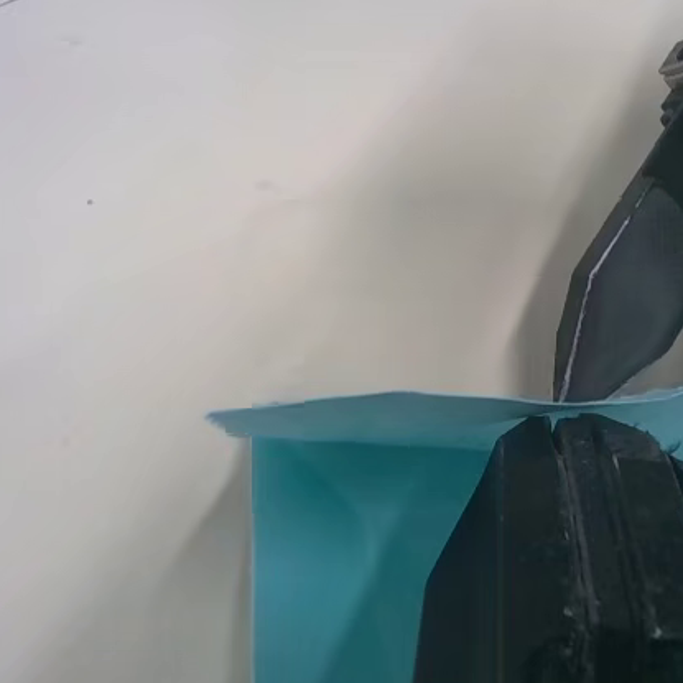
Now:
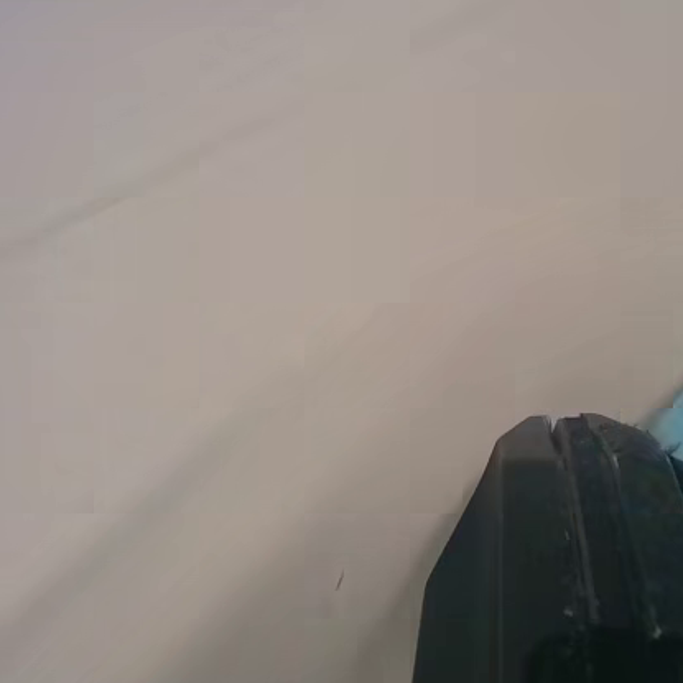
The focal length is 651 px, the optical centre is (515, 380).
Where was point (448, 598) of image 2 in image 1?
on the gripper
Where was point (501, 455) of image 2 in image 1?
on the gripper
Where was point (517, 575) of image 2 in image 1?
on the gripper
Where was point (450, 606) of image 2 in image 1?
on the gripper
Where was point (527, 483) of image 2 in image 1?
on the gripper
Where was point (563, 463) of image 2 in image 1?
on the gripper
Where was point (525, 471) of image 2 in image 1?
on the gripper
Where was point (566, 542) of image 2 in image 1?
on the gripper
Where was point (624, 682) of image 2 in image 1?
on the gripper
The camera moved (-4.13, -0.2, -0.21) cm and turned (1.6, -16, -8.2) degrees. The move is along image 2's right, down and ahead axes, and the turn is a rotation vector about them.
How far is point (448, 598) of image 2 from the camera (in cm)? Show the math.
Match in image 1: it moves with the camera, so can't triangulate
Depth by eye: about 6.1 cm
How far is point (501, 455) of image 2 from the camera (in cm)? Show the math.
Match in image 1: it moves with the camera, so can't triangulate
Depth by eye: about 7.5 cm
